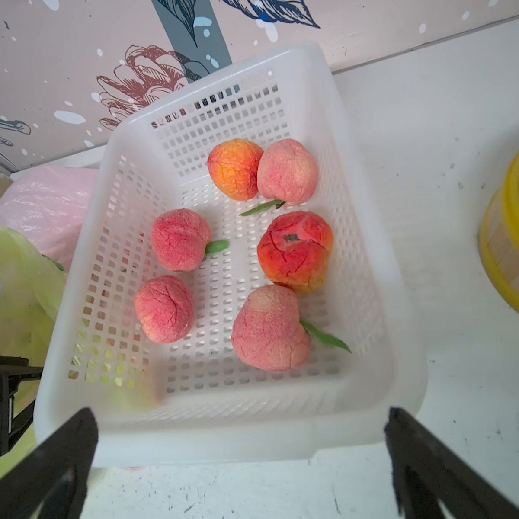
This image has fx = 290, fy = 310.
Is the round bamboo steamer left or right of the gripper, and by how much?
187 mm right
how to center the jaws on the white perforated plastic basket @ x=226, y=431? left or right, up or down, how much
8 mm left, then 70 mm down
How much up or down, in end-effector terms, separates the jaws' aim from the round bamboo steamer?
27 mm up
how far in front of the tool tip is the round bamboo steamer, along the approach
133 mm
